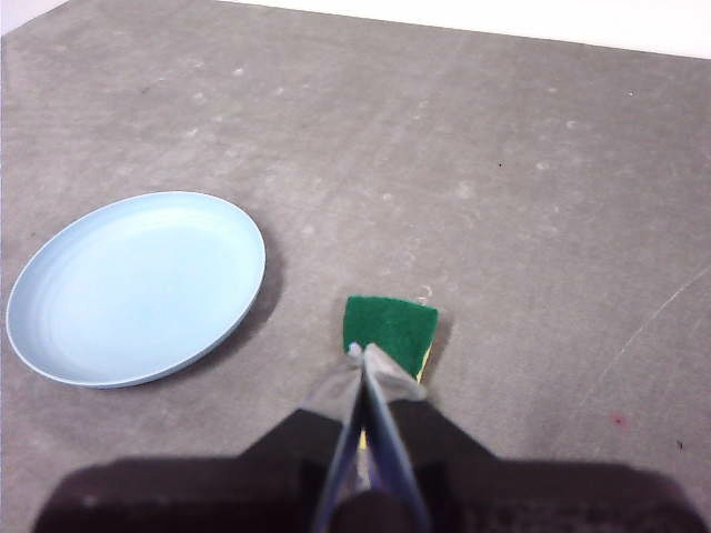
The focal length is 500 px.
The spot at 618,365 — depth? Reply in plain English.
Answer:
I'd say 35.3 centimeters.
Is the spot at 507,147 farther from the camera than the sponge, or is it the other way around? Reply in plain English.
Answer:
It's the spot at 507,147.
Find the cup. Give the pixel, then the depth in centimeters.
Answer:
This photo doesn't show any cup.
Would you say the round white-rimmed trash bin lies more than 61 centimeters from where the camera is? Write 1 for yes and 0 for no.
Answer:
I don't see the round white-rimmed trash bin anywhere in the frame.
